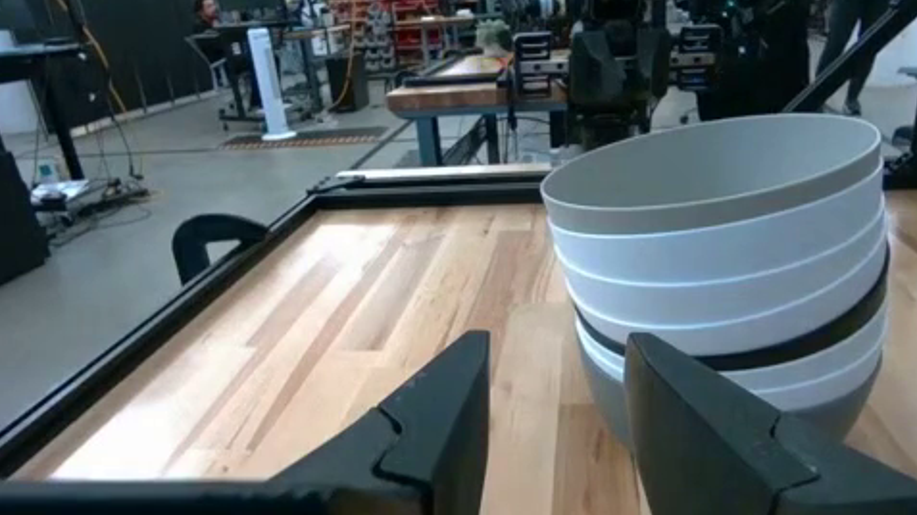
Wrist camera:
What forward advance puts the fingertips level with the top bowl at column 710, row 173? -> About 0.262 m
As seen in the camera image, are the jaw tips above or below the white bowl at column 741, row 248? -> Below
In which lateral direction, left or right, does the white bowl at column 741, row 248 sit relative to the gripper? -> Right
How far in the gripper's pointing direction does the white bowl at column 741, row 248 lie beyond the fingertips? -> About 0.122 m
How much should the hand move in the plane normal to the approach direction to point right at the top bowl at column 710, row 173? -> 0.105 m to the right, then 0.025 m down
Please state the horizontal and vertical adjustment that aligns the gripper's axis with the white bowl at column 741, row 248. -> 0.075 m to the right, then 0.022 m down
